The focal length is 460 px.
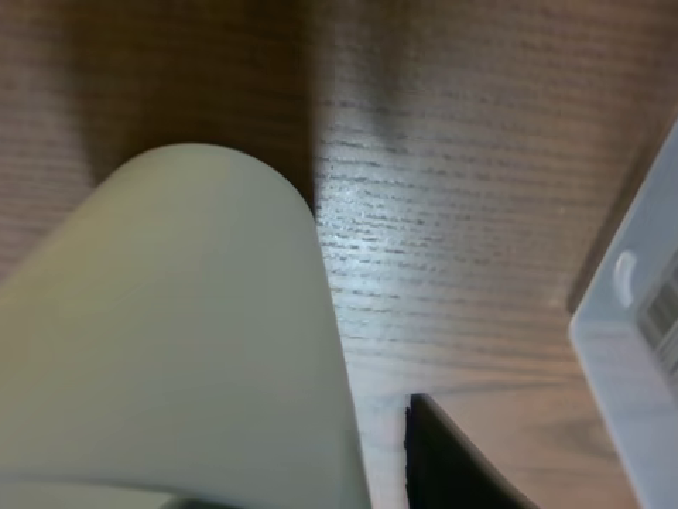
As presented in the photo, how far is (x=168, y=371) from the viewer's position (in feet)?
0.20

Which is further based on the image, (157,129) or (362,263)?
(362,263)

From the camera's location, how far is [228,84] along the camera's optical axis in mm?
101

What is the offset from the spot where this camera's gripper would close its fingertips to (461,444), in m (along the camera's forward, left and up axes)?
(-0.025, -0.020, 0.005)

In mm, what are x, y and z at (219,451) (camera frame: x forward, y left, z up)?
(56, 15, -24)

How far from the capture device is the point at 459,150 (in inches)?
4.49

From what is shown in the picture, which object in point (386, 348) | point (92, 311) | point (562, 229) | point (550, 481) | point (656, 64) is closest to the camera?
point (92, 311)

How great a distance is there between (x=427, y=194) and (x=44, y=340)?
0.300 ft

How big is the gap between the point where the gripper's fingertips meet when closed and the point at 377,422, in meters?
0.11

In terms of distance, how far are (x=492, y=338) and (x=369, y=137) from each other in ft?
0.30

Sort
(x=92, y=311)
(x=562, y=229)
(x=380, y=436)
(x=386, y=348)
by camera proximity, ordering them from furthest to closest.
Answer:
(x=380, y=436), (x=386, y=348), (x=562, y=229), (x=92, y=311)

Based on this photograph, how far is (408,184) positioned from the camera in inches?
4.71

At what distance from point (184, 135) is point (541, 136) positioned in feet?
0.28

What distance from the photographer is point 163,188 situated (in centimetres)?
9.5

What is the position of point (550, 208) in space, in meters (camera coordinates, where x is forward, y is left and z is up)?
(0.127, -0.059, 0.013)

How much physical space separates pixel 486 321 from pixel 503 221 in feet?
0.14

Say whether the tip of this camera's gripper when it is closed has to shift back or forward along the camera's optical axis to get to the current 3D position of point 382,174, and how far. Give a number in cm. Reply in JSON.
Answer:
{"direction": "forward", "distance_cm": 2.2}

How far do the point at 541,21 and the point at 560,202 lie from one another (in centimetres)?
5.0

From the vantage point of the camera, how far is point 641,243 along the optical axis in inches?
4.84

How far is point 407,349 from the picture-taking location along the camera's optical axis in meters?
0.17

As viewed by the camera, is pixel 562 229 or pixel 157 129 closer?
pixel 157 129

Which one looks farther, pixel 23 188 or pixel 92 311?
pixel 23 188

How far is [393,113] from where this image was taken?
107 mm

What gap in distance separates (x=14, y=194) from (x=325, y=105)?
3.25 inches

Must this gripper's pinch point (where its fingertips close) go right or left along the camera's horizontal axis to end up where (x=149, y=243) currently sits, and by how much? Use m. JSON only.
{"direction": "left", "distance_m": 0.032}

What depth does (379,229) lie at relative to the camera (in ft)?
0.42

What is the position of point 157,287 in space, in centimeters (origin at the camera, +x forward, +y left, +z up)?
(7.3, 2.9, -0.5)
